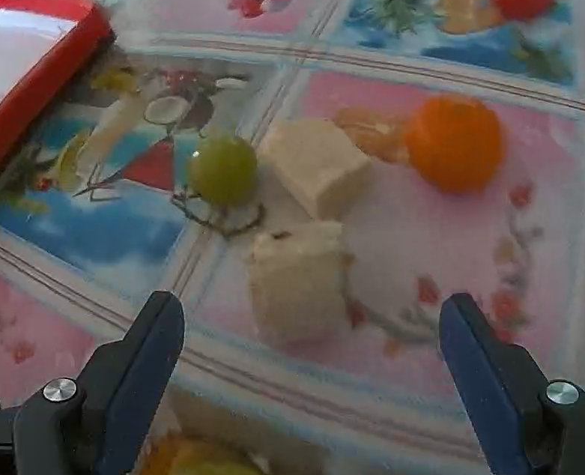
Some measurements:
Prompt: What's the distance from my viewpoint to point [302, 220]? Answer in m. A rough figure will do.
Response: 0.17

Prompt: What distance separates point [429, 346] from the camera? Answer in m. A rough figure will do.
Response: 0.14

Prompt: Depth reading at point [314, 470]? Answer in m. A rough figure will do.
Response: 0.13

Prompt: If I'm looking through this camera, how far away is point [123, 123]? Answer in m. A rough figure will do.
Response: 0.21

